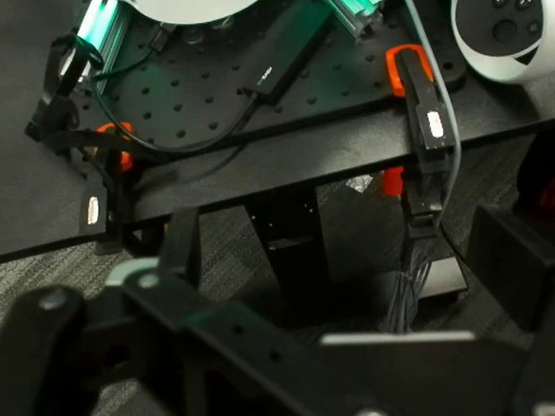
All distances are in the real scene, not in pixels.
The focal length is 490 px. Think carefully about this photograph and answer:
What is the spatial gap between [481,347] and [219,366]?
4.8cm

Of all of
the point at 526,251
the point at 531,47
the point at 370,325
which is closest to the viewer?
the point at 526,251

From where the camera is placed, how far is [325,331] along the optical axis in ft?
3.371

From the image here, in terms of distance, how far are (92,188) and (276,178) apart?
15.2 cm

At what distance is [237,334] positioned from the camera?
0.283ft

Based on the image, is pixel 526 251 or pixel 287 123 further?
pixel 287 123

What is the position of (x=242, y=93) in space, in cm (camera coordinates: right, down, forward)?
(-3.2, -10.3, 44.4)

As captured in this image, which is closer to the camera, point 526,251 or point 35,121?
point 526,251

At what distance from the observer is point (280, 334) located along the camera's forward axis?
3.44 inches

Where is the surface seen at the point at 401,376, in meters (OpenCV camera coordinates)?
(0.021, 0.029, 0.085)

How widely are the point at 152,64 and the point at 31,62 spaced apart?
0.158m

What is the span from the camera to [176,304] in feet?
0.328

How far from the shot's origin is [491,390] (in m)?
0.075

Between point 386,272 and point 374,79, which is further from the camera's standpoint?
point 386,272

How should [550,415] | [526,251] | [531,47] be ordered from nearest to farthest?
1. [550,415]
2. [526,251]
3. [531,47]

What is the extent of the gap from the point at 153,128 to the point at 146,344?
0.347 metres

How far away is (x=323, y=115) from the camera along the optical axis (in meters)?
0.426

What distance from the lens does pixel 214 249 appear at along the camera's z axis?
3.863 ft

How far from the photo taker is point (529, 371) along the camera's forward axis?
7.4 centimetres

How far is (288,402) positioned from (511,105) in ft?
1.298

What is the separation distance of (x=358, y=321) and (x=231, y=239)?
0.359 m

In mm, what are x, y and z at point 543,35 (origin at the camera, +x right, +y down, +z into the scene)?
(179, -116, 336)

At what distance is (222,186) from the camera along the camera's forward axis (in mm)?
424
